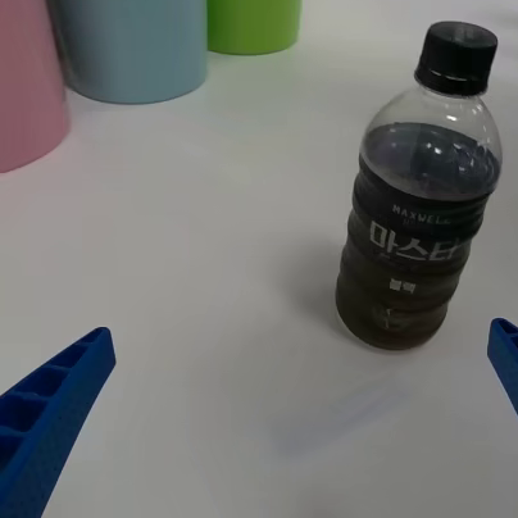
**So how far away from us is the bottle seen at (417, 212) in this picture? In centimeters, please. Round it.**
23

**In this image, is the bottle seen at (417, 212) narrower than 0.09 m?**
Yes.

